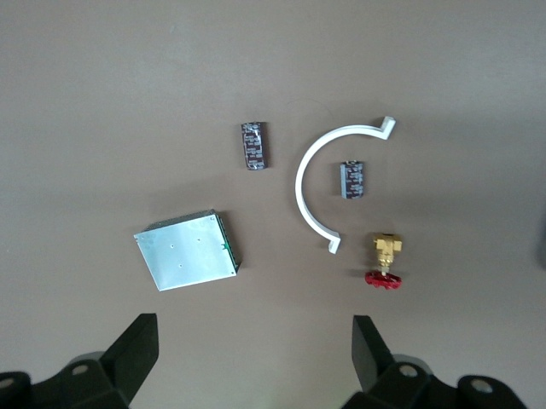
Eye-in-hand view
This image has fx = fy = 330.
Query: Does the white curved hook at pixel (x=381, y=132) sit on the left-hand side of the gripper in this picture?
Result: No.
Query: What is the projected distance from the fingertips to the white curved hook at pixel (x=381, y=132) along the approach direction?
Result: 26.4 cm.
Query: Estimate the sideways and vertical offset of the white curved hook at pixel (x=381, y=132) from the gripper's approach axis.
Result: 14.3 cm right; 13.5 cm up.
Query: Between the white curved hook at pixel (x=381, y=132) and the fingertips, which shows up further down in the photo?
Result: The fingertips.
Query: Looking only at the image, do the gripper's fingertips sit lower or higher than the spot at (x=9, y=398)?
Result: Higher.
